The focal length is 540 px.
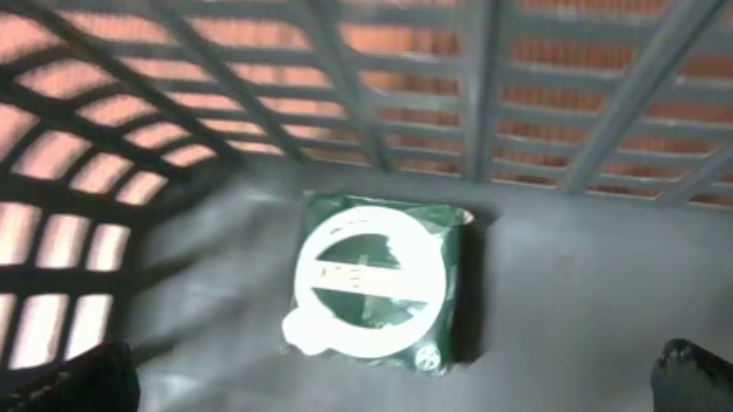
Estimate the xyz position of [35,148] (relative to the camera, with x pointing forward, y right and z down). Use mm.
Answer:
(177, -107, -19)

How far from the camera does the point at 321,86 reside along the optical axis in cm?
15.0

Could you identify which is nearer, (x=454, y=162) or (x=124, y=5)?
(x=124, y=5)

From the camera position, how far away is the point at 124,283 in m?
0.233

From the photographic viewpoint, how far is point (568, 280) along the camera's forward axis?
0.212 meters

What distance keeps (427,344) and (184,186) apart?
0.408 ft

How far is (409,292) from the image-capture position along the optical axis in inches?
7.81

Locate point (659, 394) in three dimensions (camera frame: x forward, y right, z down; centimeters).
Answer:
(8.9, 4.9, 3.2)

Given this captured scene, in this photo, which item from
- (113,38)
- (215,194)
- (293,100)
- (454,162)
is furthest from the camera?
(215,194)

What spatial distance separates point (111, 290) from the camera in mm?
227

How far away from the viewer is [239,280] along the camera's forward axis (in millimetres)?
236

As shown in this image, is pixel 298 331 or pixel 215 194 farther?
pixel 215 194

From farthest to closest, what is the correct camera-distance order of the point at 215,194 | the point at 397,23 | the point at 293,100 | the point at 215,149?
the point at 215,194 > the point at 215,149 > the point at 293,100 > the point at 397,23

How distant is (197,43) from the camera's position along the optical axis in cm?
13.6

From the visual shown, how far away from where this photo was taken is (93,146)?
0.189 metres

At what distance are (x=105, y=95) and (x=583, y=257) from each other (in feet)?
0.600

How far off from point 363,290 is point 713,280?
0.135m

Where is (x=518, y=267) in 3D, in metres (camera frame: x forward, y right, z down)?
(0.216, 0.062, 0.025)

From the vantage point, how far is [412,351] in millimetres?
195

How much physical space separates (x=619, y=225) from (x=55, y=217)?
0.212 m

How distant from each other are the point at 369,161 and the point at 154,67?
87mm

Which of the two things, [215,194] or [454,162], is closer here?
[454,162]

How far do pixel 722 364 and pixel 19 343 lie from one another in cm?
20.6
